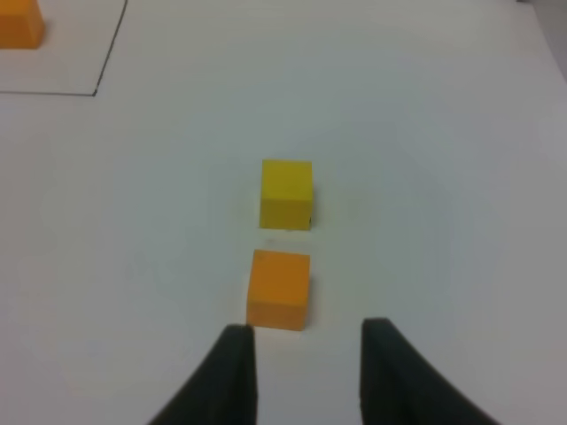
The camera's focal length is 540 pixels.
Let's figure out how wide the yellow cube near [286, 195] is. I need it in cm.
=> Something like 4.0 cm.
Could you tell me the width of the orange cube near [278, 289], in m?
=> It's about 0.040 m across.
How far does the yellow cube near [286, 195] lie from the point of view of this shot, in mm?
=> Roughly 414 mm.
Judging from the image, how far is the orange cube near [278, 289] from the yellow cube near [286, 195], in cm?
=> 8.3 cm or so.
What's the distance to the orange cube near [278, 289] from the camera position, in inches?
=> The camera is 14.3 in from the orange cube near [278, 289].
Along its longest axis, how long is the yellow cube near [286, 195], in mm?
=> My estimate is 56 mm.
